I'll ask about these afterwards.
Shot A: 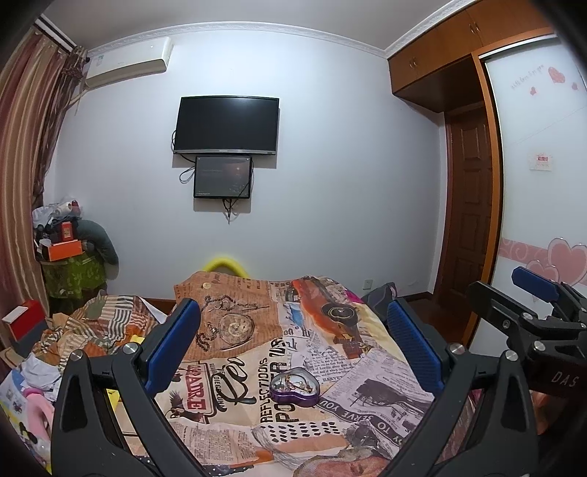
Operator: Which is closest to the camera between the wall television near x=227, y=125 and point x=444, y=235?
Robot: the wall television near x=227, y=125
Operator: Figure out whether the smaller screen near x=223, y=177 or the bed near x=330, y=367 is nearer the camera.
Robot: the bed
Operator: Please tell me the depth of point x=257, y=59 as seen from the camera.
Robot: 1.37 m
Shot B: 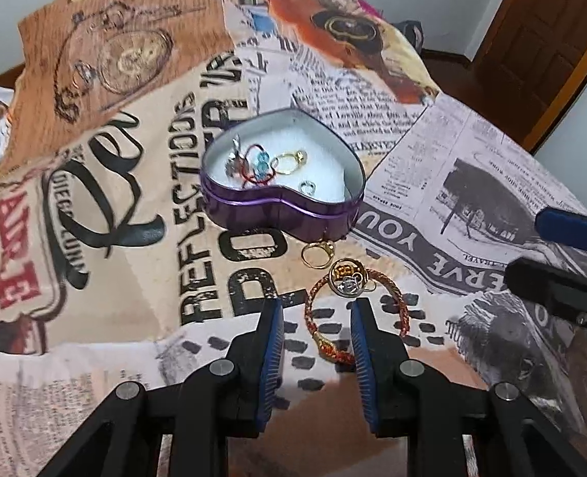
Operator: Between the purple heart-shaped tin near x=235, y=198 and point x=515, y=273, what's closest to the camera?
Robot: point x=515, y=273
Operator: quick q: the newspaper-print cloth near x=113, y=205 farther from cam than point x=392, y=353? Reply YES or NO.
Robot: YES
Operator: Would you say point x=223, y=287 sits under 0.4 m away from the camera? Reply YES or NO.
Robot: YES
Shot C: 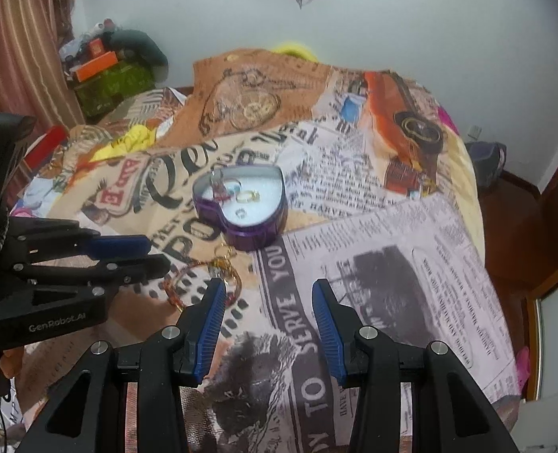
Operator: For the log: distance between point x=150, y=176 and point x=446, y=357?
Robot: 0.38 m
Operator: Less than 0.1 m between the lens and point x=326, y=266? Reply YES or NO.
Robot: NO
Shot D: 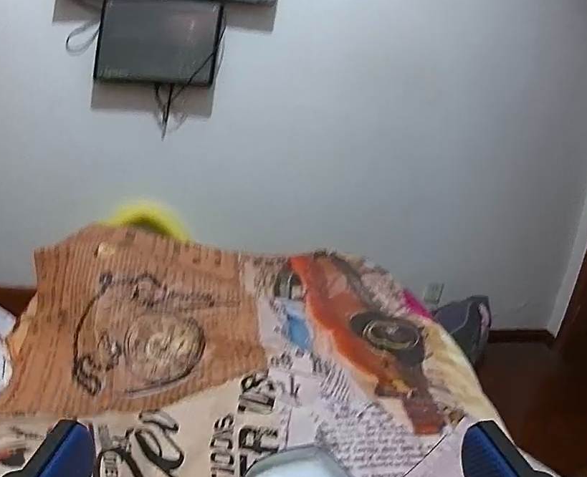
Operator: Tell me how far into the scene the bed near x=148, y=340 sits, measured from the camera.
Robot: 0.65 m
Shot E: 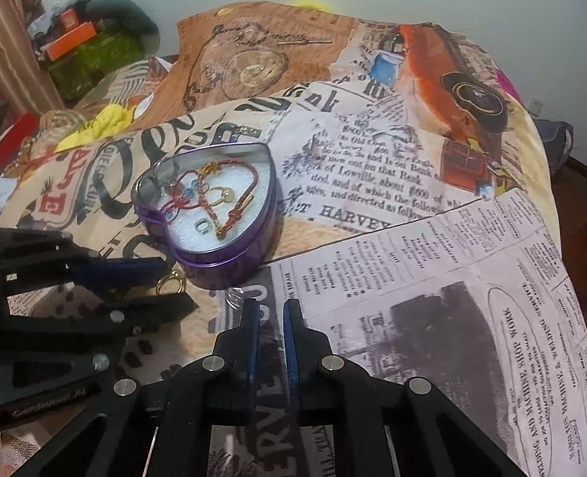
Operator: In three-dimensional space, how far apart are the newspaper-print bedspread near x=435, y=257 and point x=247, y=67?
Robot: 0.47 m
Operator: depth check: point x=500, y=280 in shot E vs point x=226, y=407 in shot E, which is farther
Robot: point x=500, y=280 in shot E
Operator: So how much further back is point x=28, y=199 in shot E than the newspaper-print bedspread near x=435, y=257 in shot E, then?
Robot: 0.07 m
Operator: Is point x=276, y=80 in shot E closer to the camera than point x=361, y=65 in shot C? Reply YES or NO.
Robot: YES
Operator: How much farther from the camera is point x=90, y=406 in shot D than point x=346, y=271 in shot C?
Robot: 0.32 m
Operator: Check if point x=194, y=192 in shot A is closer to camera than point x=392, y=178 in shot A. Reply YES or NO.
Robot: YES
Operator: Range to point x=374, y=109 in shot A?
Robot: 1.65 m
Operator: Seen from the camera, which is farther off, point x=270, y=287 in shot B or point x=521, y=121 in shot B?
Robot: point x=521, y=121 in shot B
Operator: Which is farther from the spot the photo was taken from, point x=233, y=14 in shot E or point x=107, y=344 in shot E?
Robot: point x=233, y=14 in shot E
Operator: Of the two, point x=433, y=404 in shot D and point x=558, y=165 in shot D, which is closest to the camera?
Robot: point x=433, y=404 in shot D
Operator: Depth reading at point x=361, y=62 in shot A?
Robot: 1.55 m
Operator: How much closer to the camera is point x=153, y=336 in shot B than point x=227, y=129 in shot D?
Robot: 1.32 m
